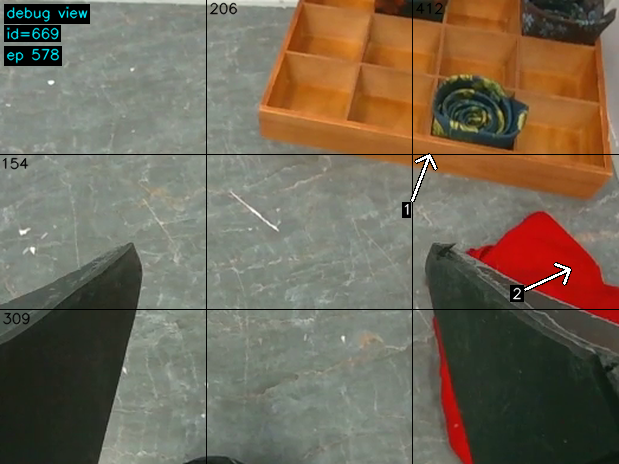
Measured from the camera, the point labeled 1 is 51.4 cm away.
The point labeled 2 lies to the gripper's right.
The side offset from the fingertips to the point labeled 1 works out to 14.4 cm right.
